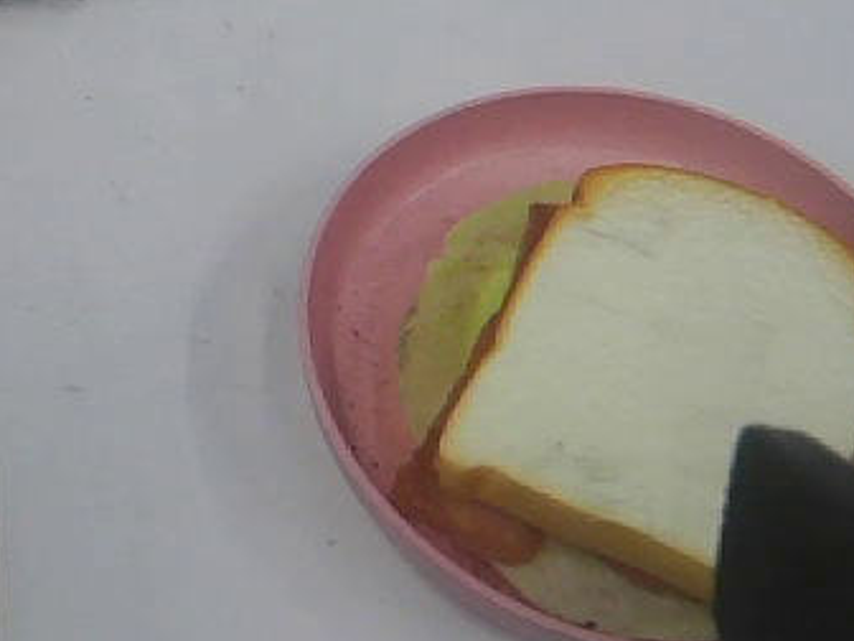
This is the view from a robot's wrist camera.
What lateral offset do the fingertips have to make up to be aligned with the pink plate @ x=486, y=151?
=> 2.1 in right
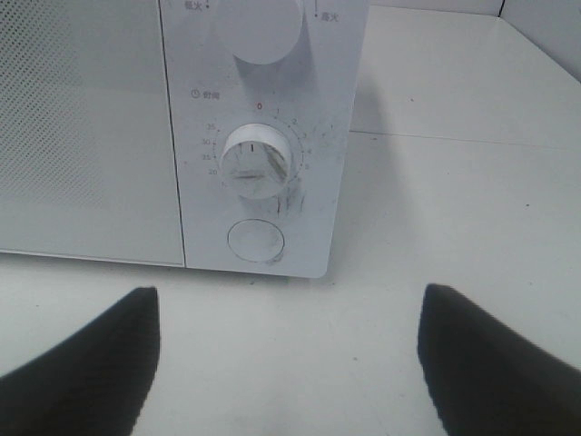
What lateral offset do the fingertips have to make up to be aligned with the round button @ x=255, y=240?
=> 0.7 in left
